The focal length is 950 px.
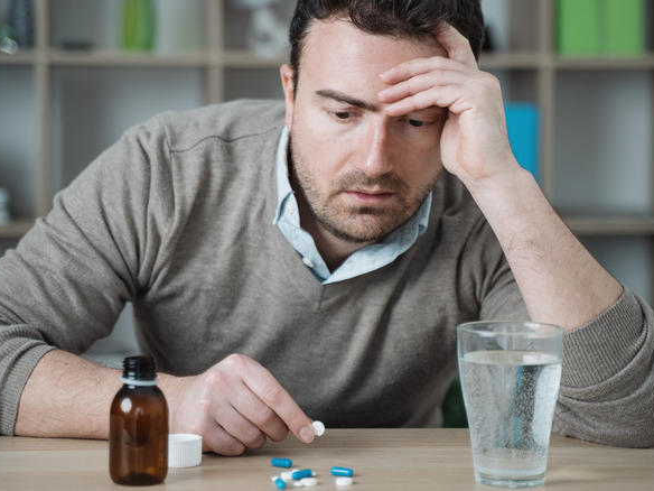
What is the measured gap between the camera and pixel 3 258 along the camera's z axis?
1.45 metres

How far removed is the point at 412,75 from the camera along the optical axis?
1349 mm

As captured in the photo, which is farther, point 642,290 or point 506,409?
point 642,290

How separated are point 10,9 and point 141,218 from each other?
1818mm

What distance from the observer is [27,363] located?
4.02 ft

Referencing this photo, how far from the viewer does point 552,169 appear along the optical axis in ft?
11.1

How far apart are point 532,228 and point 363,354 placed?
0.40 meters

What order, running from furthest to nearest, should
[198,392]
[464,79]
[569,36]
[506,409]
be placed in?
[569,36] > [464,79] > [198,392] > [506,409]

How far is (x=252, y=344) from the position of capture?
5.21 ft

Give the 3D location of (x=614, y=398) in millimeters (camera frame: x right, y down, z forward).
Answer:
(373, 198, 1218)

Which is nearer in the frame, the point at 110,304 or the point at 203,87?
the point at 110,304

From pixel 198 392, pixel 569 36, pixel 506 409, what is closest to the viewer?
pixel 506 409

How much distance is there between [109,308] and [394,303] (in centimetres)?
46

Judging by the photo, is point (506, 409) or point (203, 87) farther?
point (203, 87)

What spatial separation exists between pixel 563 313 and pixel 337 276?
410mm

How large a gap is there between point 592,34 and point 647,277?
949 millimetres

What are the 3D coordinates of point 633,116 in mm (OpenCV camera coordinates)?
(1122, -474, 3438)

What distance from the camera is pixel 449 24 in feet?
4.62

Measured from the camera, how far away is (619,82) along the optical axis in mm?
3436

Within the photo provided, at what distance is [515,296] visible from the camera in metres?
1.48

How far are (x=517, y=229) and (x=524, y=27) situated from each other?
6.70ft

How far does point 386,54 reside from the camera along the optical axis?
1358mm

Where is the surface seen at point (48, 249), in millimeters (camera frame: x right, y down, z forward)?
(-421, 6, 1447)
